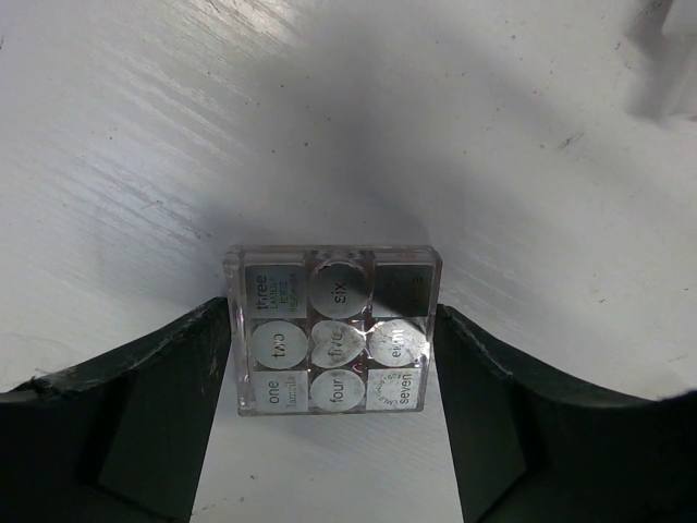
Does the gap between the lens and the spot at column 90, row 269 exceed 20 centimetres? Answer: nope
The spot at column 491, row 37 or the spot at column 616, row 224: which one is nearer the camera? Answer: the spot at column 491, row 37
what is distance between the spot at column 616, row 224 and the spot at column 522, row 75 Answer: about 6.5 centimetres
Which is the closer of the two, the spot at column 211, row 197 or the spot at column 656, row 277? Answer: the spot at column 211, row 197
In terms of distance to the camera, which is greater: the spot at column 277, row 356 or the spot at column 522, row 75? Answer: the spot at column 277, row 356
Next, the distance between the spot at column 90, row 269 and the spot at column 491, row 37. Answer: about 14.5 centimetres
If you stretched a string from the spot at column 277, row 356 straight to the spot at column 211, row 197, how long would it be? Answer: about 5.8 centimetres
